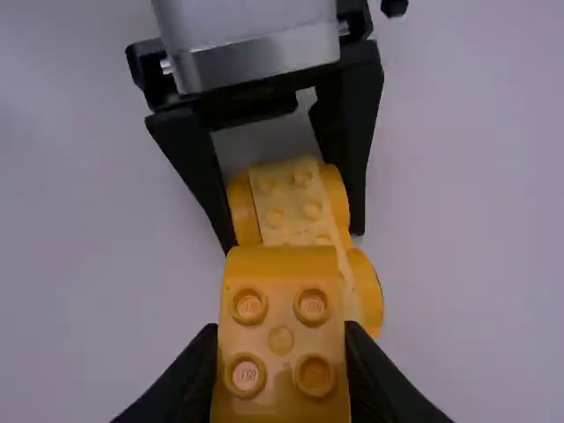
distance from camera to point 43,134 (metres) ... 0.219
depth of point 123,319 (metres) ... 0.170
distance camera to point 297,249 (metres) ... 0.101
point 176,259 to point 414,210 dist (metres) ... 0.135
point 315,185 z distance from camera (metres) ... 0.155
distance camera to point 414,210 (metres) ... 0.197
